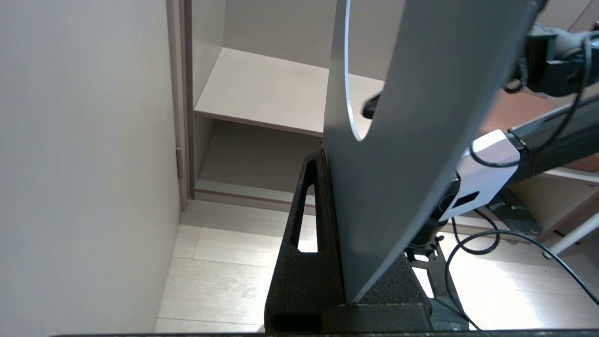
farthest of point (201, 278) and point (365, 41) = point (365, 41)
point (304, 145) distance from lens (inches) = 56.7
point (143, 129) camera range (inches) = 22.4
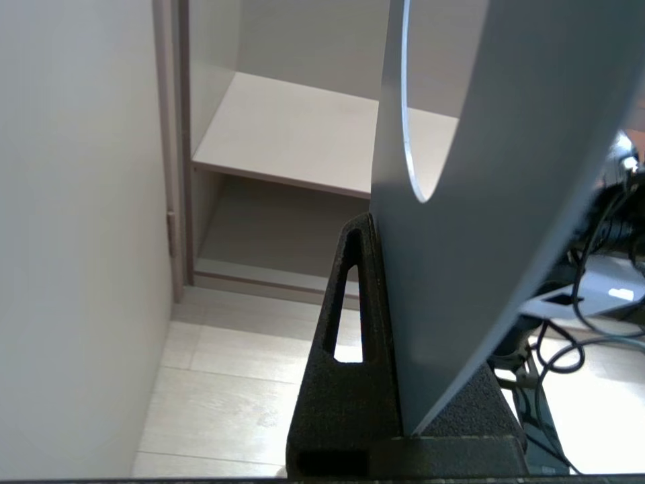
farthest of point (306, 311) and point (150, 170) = point (306, 311)
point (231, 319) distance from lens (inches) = 44.8
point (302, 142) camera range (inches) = 42.1
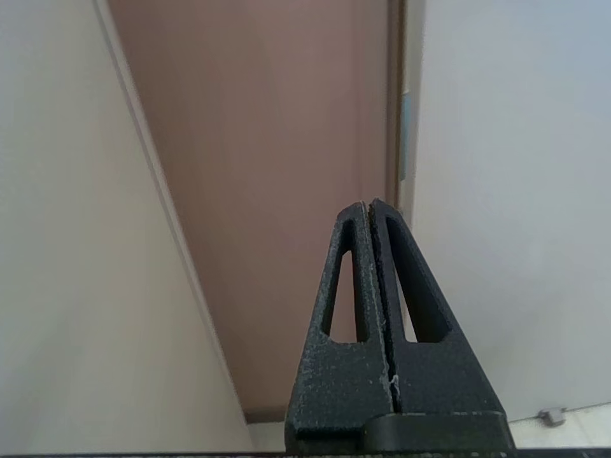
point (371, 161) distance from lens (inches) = 22.2
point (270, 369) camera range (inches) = 32.4
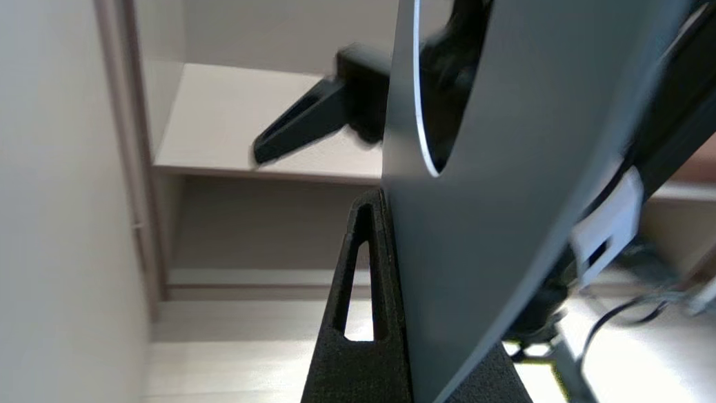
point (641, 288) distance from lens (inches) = 54.2
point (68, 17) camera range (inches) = 19.6
